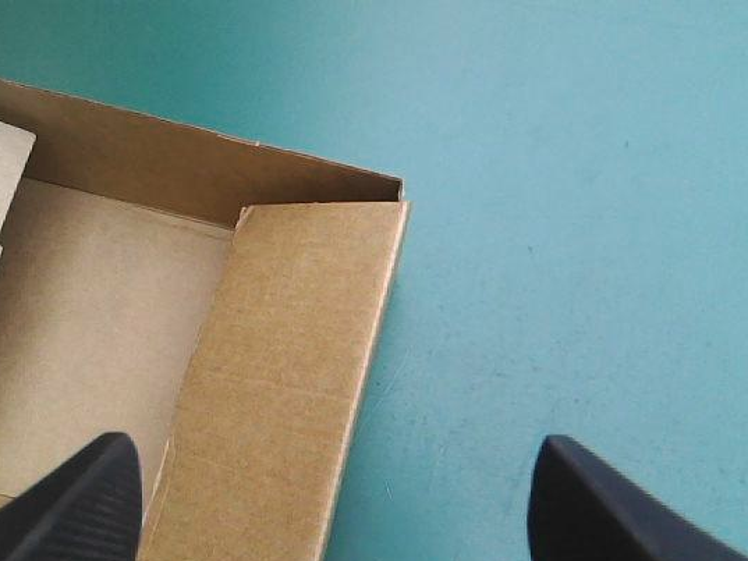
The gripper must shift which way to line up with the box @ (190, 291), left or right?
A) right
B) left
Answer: B
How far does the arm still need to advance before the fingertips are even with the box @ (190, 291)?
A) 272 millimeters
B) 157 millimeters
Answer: A
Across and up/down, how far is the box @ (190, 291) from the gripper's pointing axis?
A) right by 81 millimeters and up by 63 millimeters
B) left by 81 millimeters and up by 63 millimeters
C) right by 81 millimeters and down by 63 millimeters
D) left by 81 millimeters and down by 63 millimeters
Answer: D
